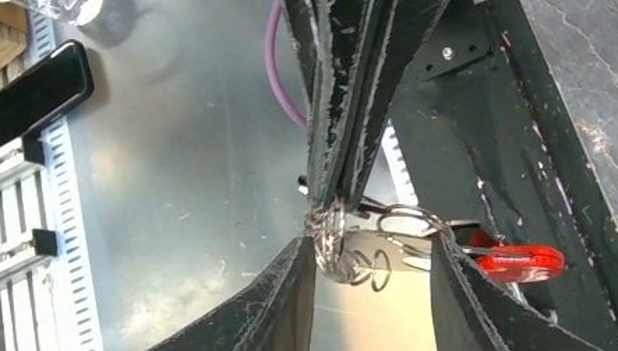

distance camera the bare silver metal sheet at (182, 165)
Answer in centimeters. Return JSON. {"estimate_cm": 62.1}
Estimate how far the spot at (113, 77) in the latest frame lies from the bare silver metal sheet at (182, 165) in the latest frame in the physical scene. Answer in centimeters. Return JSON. {"estimate_cm": 14.6}
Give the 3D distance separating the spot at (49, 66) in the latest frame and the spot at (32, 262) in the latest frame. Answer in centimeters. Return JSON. {"estimate_cm": 22.1}
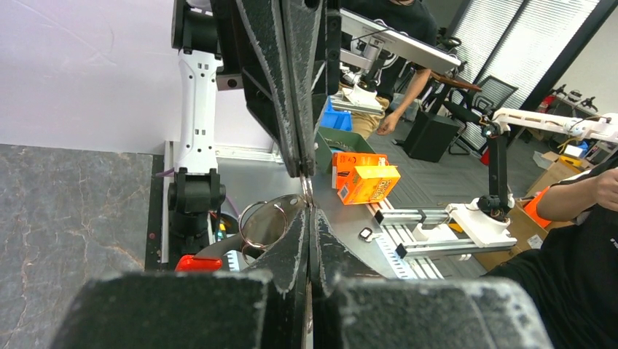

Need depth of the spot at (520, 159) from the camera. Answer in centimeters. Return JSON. {"estimate_cm": 409.1}
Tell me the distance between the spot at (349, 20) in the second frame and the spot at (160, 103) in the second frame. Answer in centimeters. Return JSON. {"estimate_cm": 53.6}
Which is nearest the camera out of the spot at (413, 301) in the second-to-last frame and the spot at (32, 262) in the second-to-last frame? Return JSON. {"estimate": "spot at (413, 301) in the second-to-last frame"}
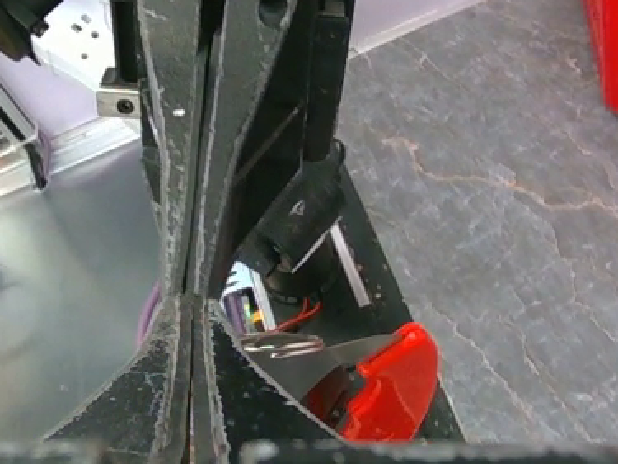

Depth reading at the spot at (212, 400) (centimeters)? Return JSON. {"estimate_cm": 9.2}
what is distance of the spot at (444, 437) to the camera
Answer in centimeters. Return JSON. {"estimate_cm": 53.3}
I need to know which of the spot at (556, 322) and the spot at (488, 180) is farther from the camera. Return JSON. {"estimate": "spot at (488, 180)"}
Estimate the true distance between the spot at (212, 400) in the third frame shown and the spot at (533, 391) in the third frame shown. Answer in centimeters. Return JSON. {"estimate_cm": 48.3}
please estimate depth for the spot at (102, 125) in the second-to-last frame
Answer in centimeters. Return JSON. {"estimate_cm": 71.1}
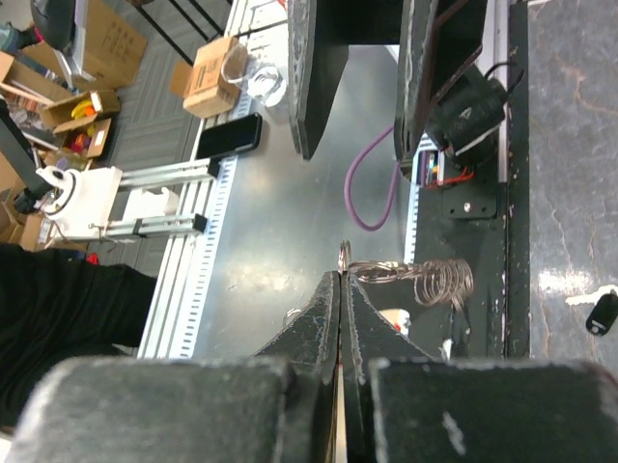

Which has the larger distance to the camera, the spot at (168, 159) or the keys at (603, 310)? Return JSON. {"estimate": "spot at (168, 159)"}
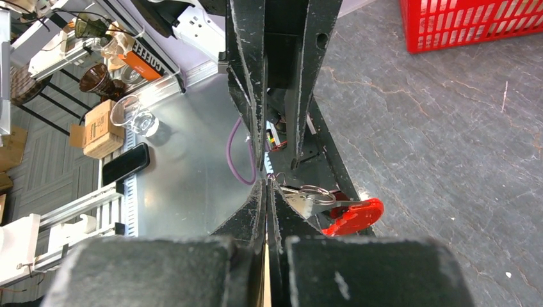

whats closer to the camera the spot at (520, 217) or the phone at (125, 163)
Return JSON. {"estimate": "spot at (520, 217)"}
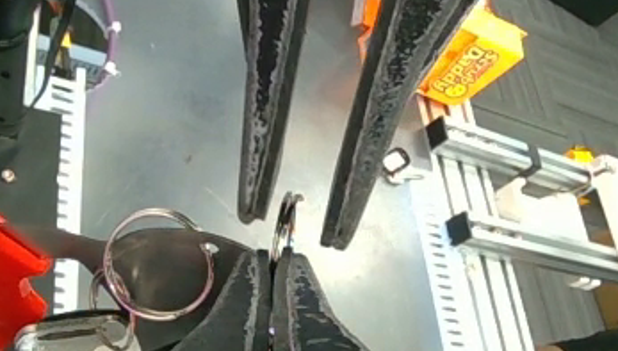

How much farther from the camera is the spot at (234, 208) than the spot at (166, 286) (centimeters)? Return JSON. {"estimate_cm": 46.7}
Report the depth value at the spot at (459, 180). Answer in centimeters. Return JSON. {"estimate_cm": 81.9}
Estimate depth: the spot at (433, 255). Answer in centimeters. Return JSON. {"estimate_cm": 73.8}
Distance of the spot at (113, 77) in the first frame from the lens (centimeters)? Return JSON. {"estimate_cm": 68.7}
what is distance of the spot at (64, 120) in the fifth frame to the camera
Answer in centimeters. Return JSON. {"estimate_cm": 209.3}
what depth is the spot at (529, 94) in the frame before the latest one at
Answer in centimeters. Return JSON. {"estimate_cm": 48.6}
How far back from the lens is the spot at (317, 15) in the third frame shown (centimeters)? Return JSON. {"estimate_cm": 19.8}
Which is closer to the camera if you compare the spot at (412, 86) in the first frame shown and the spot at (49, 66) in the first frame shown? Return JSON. {"estimate": "spot at (412, 86) in the first frame shown"}
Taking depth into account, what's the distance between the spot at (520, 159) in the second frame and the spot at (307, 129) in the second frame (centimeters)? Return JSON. {"estimate_cm": 478.6}
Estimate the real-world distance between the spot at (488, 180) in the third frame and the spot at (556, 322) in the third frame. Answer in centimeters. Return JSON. {"estimate_cm": 14.3}
